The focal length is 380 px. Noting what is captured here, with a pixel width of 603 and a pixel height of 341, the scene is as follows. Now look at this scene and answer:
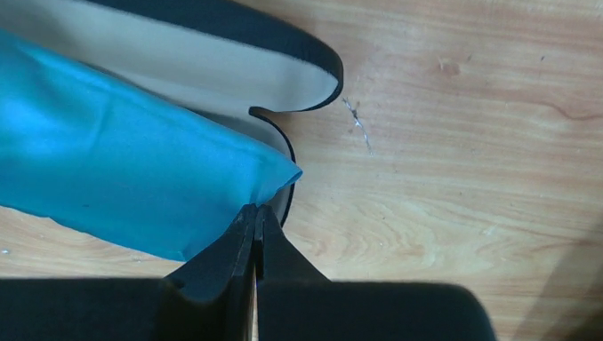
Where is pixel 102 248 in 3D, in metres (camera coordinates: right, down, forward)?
(-0.104, 0.041, 0.192)

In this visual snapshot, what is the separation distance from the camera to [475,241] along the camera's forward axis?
0.197 metres

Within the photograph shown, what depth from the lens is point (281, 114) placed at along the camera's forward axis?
0.546ft

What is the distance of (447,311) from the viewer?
3.3cm

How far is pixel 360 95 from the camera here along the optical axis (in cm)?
16.4

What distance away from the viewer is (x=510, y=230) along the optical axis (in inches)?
7.66

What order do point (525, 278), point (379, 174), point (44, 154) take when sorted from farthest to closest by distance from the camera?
point (525, 278), point (379, 174), point (44, 154)

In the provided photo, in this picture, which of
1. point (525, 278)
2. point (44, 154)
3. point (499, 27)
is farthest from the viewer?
point (525, 278)

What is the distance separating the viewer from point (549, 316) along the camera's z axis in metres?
0.218

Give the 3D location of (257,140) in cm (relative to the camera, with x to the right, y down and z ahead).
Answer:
(-1.8, -1.2, 15.6)

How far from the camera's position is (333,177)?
0.180 metres

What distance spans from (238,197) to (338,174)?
0.054m

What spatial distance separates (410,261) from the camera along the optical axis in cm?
20.1

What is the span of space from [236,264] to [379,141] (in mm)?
105

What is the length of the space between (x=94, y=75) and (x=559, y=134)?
0.636 ft

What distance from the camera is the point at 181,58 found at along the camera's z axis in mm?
139

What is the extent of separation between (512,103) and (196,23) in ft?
0.439

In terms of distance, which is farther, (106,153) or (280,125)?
(280,125)

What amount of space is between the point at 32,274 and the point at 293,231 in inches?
5.74

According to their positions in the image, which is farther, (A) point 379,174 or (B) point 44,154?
(A) point 379,174

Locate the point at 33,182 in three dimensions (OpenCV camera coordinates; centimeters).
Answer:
(-10.1, 0.5, 13.6)

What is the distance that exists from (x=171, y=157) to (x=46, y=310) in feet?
0.385

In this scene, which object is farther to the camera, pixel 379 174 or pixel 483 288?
pixel 483 288
